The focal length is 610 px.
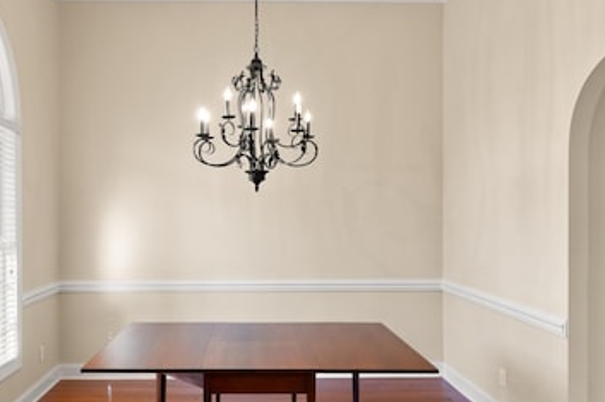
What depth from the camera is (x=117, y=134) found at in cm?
477

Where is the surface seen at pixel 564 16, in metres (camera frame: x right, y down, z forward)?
(1.31, -0.93, 3.25)

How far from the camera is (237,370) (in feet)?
8.29

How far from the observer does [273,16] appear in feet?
16.0

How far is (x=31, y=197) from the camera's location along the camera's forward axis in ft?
13.4

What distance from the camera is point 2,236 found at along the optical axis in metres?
3.72

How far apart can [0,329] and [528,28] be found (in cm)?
361

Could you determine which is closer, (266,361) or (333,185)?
(266,361)

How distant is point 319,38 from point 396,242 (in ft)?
5.66

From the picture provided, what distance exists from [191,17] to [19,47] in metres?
1.39

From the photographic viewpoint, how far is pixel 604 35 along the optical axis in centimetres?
293

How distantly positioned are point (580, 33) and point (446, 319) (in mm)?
2523

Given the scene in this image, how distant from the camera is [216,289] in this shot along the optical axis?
4790 mm

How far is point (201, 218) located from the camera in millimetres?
4798

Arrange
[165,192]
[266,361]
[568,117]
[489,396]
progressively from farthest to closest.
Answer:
1. [165,192]
2. [489,396]
3. [568,117]
4. [266,361]

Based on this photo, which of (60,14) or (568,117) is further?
(60,14)

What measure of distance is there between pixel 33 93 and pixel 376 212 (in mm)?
2709

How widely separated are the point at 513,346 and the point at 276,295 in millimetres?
1832

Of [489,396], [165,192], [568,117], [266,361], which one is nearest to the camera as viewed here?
[266,361]

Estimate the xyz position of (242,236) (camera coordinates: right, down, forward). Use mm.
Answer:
(-482, 288, 4829)

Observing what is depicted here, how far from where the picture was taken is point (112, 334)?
4724 mm

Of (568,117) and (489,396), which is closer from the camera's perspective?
(568,117)

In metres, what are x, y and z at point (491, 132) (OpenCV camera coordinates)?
(1.21, -0.44, 4.09)
